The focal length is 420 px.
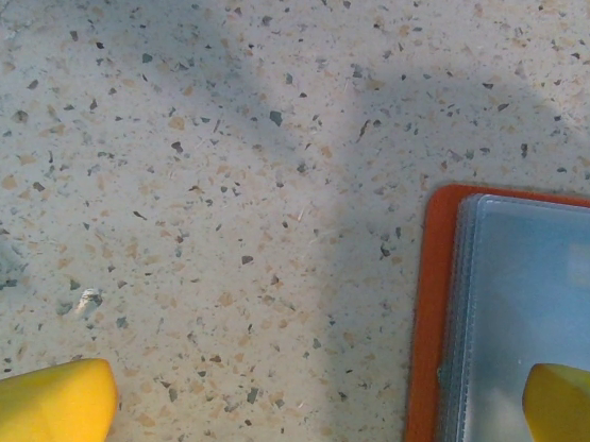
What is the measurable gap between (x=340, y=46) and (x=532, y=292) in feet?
0.281

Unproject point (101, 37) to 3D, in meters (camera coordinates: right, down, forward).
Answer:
(-0.053, -0.050, 0.117)

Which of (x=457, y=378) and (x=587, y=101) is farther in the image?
(x=587, y=101)

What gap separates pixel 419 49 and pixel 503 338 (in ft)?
0.277

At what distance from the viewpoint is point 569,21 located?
0.126 m

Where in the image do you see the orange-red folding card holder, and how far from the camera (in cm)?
(424, 329), 10.9 cm

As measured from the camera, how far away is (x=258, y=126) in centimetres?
11.6

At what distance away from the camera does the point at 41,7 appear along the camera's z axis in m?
0.117

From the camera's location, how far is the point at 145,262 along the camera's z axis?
4.29 inches

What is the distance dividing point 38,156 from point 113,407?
6.7cm

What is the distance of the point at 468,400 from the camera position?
10.2 cm

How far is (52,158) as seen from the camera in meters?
0.111

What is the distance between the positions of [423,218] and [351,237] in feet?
0.070

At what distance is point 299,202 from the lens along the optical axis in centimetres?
11.3

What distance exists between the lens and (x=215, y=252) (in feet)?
0.362

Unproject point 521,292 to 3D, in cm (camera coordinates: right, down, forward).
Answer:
(5.9, 1.9, 10.4)
